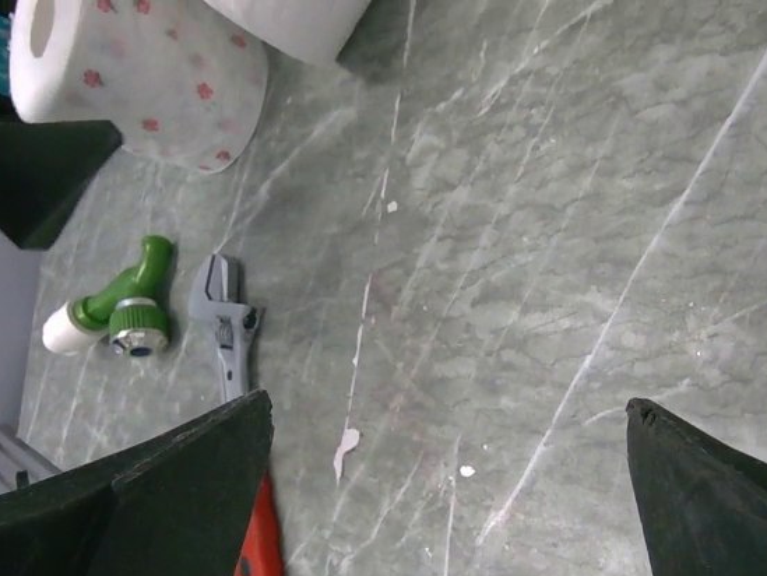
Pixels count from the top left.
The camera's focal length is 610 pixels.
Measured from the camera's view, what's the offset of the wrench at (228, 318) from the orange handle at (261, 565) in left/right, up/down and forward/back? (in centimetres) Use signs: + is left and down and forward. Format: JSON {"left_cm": 3.5, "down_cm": -14.2, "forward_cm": 4.0}
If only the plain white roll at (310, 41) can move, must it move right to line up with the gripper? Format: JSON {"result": true}
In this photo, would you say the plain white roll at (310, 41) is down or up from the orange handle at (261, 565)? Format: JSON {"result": "up"}
